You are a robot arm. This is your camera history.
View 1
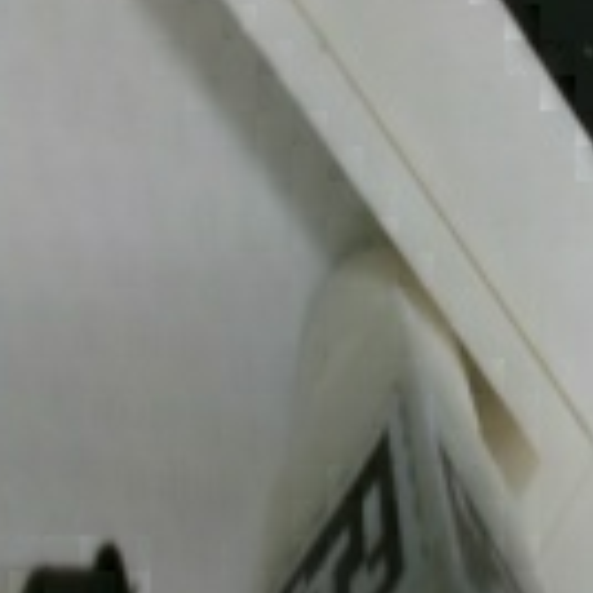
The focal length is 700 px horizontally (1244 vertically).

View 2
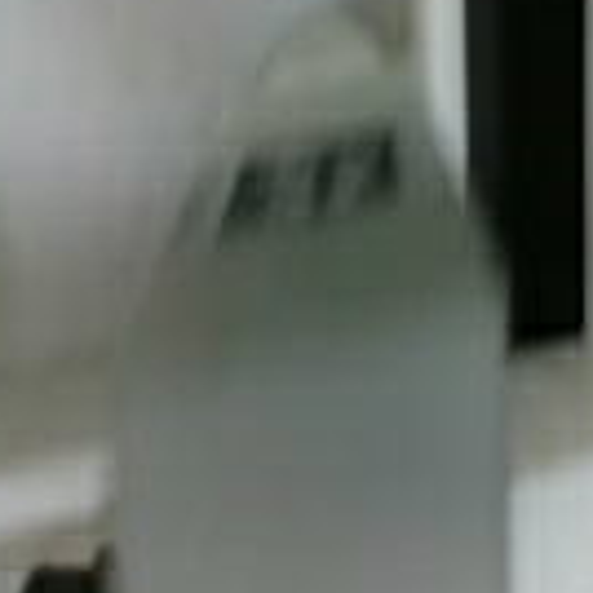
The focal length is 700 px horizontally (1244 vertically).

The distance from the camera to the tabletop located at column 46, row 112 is 147 millimeters.
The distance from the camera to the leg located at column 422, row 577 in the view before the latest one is 70 millimeters.
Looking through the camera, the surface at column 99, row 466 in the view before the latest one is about 154 millimeters away.
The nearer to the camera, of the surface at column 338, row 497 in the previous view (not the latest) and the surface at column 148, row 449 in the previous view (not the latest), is the surface at column 338, row 497 in the previous view (not the latest).
